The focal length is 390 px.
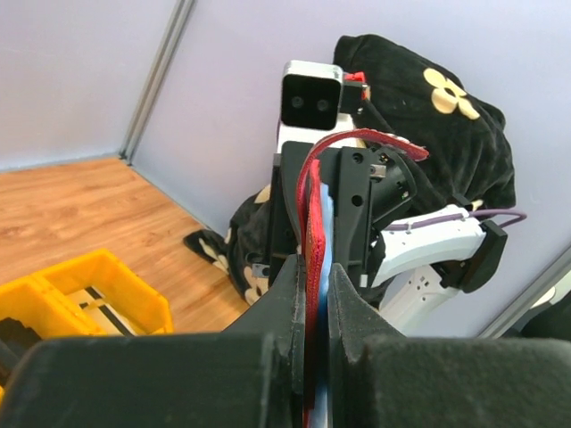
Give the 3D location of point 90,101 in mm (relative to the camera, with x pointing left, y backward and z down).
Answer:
(431, -898, -251)

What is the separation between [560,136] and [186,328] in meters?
0.796

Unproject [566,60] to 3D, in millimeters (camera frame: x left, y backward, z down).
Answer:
(-527, -670, -289)

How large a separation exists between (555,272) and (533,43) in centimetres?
46.5

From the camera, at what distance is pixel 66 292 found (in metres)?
0.616

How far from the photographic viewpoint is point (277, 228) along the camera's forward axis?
0.837ft

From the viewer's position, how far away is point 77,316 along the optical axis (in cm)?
52.2

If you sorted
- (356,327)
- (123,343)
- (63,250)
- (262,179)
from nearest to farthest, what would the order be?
(123,343) < (356,327) < (63,250) < (262,179)

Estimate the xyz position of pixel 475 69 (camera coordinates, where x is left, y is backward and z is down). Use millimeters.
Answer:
(-379, -736, -290)

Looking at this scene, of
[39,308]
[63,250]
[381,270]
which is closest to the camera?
[381,270]

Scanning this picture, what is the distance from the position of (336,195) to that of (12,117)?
0.774m

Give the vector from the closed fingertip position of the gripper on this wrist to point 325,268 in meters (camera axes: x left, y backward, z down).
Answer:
(0.002, 0.037, -0.004)

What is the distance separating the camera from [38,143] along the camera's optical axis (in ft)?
2.788

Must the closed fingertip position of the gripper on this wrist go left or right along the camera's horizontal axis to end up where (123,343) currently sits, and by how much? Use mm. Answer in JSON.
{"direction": "left", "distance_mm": 28}

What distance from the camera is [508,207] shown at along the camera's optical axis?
0.700 m

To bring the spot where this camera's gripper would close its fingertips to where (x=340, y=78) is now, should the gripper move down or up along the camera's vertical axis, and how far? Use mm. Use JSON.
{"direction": "up", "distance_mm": 112}

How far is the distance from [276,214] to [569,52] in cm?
73.8

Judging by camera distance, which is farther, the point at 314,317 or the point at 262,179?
the point at 262,179

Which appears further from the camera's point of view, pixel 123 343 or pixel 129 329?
pixel 129 329

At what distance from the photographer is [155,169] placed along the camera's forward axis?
1.096 m

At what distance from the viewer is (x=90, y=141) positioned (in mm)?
976

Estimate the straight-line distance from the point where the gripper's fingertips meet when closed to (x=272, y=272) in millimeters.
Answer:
109

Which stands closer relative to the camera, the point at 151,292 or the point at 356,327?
the point at 356,327

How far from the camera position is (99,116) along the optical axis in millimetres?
949

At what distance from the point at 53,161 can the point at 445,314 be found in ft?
3.134

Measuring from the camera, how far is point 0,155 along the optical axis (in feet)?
2.602

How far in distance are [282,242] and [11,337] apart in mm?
459
